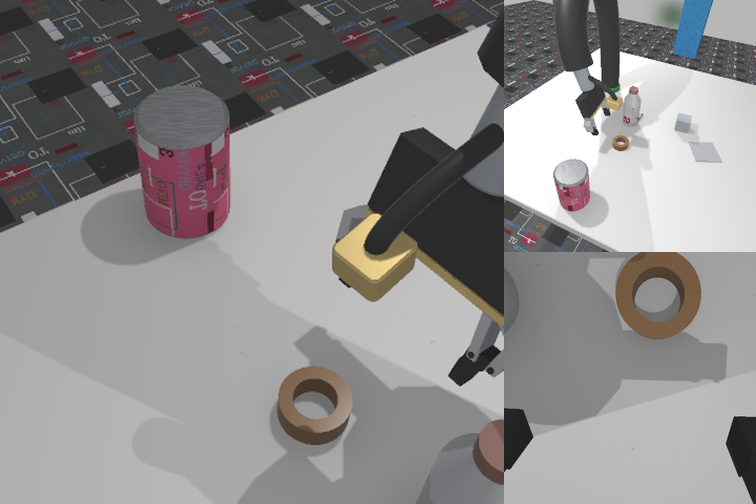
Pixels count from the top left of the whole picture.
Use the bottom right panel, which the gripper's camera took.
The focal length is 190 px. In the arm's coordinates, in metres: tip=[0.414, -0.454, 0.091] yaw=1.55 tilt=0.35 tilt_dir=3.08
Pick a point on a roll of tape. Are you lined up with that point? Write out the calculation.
Roll of tape: at (666, 270)
Going straight down, the gripper lands at: (637, 394)
Error right in the image ≈ 0.017 m
Error up in the image ≈ 0.082 m
Image right, in the arm's axes = (cos(yaw), sin(yaw)) = (cos(1.55), sin(1.55)) = (0.021, 1.000)
Image up, in the arm's axes = (-sin(yaw), cos(yaw)) = (-1.000, 0.021)
Move = error right · image right + error up · image up = 0.017 · (0.021, 1.000) + 0.082 · (-1.000, 0.021) = (-0.082, 0.019) m
Target = tip + move = (0.414, -0.454) + (-0.082, 0.019) = (0.332, -0.435) m
Length of the move = √((-0.082)² + 0.019²) = 0.084 m
Lined up (within 0.02 m)? 0.084 ≥ 0.02, so no
